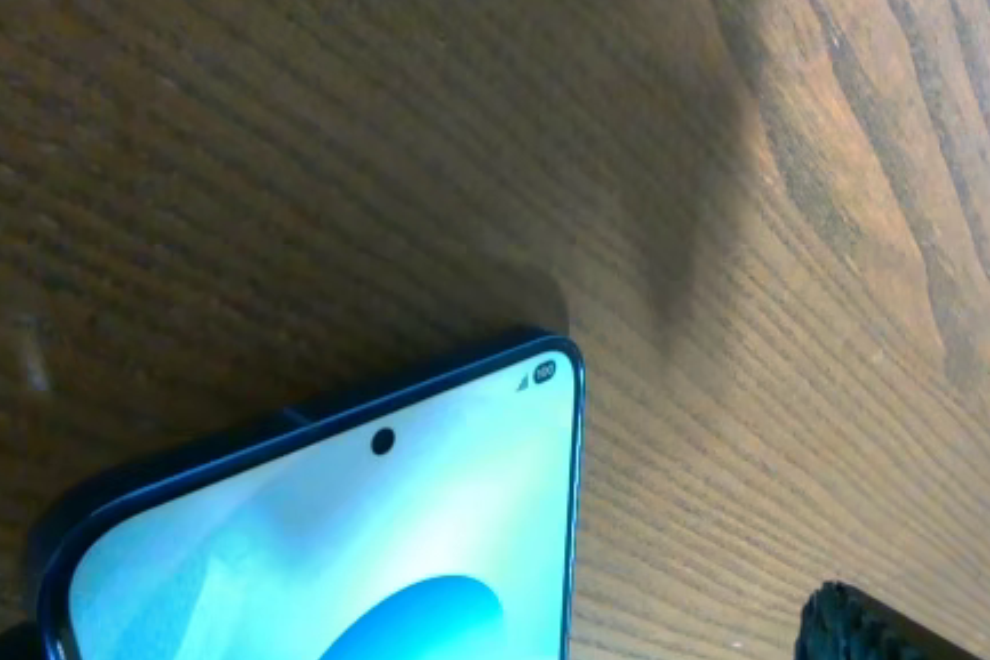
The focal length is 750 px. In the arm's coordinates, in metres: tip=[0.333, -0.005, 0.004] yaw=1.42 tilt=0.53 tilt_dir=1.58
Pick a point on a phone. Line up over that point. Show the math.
Phone: at (300, 578)
Where the gripper would land: (425, 578)
Offset right in the image ≈ -0.017 m
Offset up in the image ≈ 0.007 m
Image right, in the arm's axes = (cos(yaw), sin(yaw)) = (cos(1.42), sin(1.42)) = (0.150, 0.989)
Image up, in the arm's axes = (-sin(yaw), cos(yaw)) = (-0.989, 0.150)
Move = offset right · image right + offset up · image up = -0.017 · (0.150, 0.989) + 0.007 · (-0.989, 0.150) = (-0.009, -0.016) m
New position = tip + move = (0.333, -0.005) + (-0.009, -0.016) = (0.324, -0.021) m
Distance to move = √((-0.009)² + (-0.016)²) = 0.018 m
Lined up before moving (within 0.02 m)? 0.018 < 0.02, so yes
